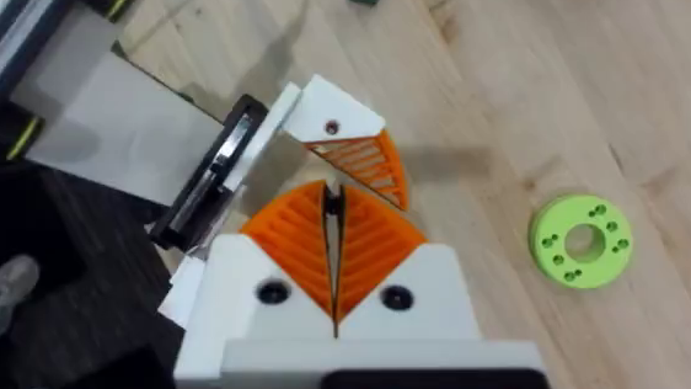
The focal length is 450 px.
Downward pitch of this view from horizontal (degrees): 83
